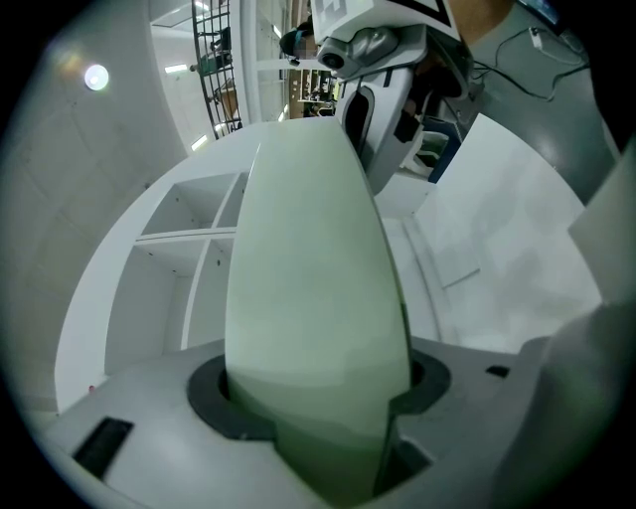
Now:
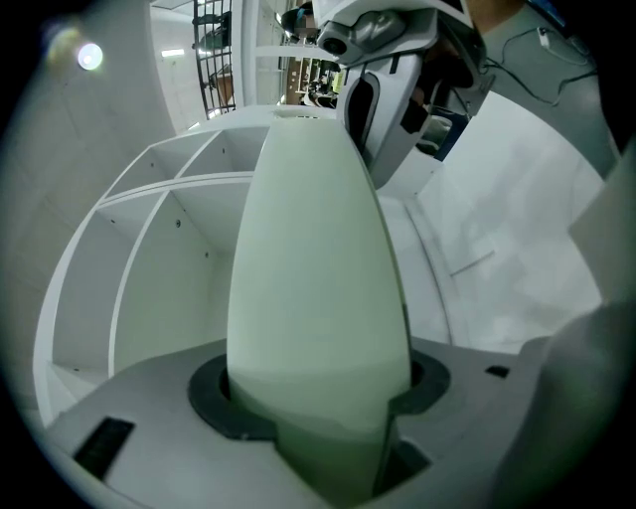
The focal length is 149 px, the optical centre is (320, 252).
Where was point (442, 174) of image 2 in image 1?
[436, 195]
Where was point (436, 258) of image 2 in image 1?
[431, 272]
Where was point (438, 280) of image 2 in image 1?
[432, 292]
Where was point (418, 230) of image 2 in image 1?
[415, 246]
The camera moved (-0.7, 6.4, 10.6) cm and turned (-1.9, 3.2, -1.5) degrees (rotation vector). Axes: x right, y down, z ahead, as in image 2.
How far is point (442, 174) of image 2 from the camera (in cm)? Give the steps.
In image 1: (436, 195)
Lens distortion: too large to triangulate
Depth ≈ 51.8 cm
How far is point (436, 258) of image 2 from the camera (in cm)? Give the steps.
In image 1: (431, 272)
Lens distortion: too large to triangulate
Depth ≈ 56.5 cm
